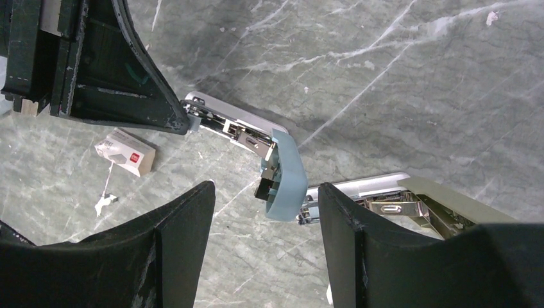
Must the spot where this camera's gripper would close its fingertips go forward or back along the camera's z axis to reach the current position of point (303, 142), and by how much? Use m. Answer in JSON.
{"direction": "forward", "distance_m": 0.101}

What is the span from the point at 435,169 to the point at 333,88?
10.7 cm

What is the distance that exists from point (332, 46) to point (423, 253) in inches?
8.37

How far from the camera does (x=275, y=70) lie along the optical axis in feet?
0.801

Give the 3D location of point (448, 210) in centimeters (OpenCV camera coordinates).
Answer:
(9.9, 3.3, 15.9)

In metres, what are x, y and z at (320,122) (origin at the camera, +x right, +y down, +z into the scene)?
(0.038, -0.026, 0.243)

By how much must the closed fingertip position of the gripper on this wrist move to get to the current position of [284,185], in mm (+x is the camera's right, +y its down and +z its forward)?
(10, -2, -7)

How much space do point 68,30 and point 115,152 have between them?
0.531 feet

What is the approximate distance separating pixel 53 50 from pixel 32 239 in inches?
14.00

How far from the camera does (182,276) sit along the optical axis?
98 millimetres

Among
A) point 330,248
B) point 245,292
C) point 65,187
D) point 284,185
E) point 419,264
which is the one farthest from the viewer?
point 65,187

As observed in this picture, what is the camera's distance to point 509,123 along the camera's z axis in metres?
0.206

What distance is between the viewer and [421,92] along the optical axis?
21.7 cm

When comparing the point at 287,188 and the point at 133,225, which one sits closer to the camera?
the point at 133,225

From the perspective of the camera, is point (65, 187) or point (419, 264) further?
point (65, 187)

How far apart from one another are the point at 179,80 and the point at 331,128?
6.04 inches

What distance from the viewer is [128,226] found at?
8.6 centimetres

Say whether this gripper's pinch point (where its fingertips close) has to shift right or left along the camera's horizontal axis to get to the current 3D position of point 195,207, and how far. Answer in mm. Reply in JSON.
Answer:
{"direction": "left", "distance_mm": 28}

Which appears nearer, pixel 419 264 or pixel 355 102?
pixel 419 264

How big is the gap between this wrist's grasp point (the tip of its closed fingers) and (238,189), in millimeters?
133

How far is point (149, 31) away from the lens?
269mm

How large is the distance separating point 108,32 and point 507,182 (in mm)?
299

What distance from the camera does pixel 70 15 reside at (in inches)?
5.57

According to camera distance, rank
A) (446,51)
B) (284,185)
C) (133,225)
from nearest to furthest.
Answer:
1. (133,225)
2. (284,185)
3. (446,51)

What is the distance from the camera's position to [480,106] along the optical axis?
0.208 m

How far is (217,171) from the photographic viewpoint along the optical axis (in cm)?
27.9

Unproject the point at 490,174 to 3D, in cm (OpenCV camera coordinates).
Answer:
(16.7, 1.7, 21.6)
